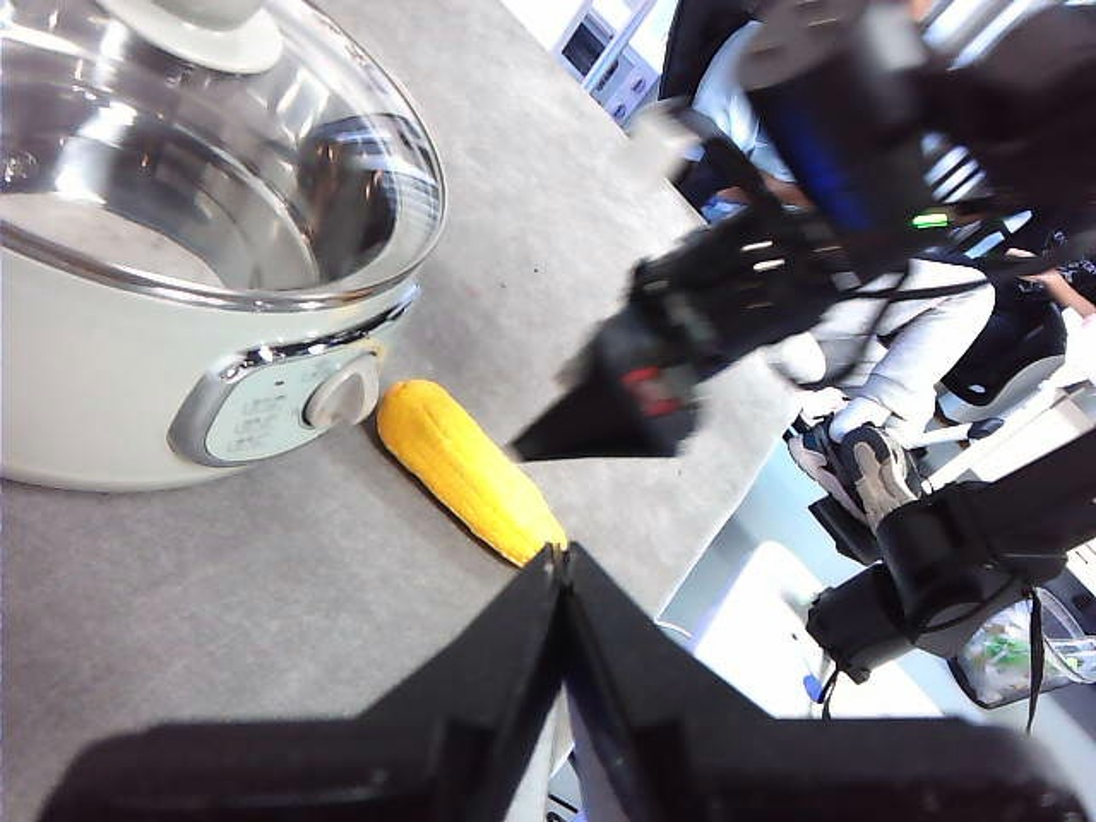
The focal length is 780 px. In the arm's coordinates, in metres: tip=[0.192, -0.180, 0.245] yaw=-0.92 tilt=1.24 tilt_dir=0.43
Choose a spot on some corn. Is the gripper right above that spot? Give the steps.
Corn: pixel (464, 470)
Going straight down, the gripper lands: below the picture
Error right in the picture ≈ 0.065 m
Error up in the picture ≈ 0.218 m
Picture right, in the arm's axes = (cos(yaw), sin(yaw)) = (cos(-0.92), sin(-0.92)) = (0.606, -0.796)
Picture up, in the arm's axes = (-sin(yaw), cos(yaw)) = (0.796, 0.606)
Move = error right × picture right + error up × picture up = 0.065 × (0.606, -0.796) + 0.218 × (0.796, 0.606) = (0.213, 0.080) m
Target = tip + move = (0.192, -0.180) + (0.213, 0.080) = (0.405, -0.100) m
Length of the move = √(0.213² + 0.080²) = 0.228 m
Lined up (within 0.02 m)? 0.228 ≥ 0.02, so no
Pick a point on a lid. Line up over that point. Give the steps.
Lid: pixel (208, 156)
Going straight down, the gripper lands: below the picture
Error right in the picture ≈ -0.115 m
Error up in the picture ≈ 0.311 m
Picture right, in the arm's axes = (cos(yaw), sin(yaw)) = (cos(-0.92), sin(-0.92)) = (0.606, -0.796)
Picture up, in the arm's axes = (-sin(yaw), cos(yaw)) = (0.796, 0.606)
Move = error right × picture right + error up × picture up = -0.115 × (0.606, -0.796) + 0.311 × (0.796, 0.606) = (0.178, 0.280) m
Target = tip + move = (0.192, -0.180) + (0.178, 0.280) = (0.370, 0.100) m
Length of the move = √(0.178² + 0.280²) = 0.332 m
Lined up already (within 0.02 m)? 0.332 ≥ 0.02, so no
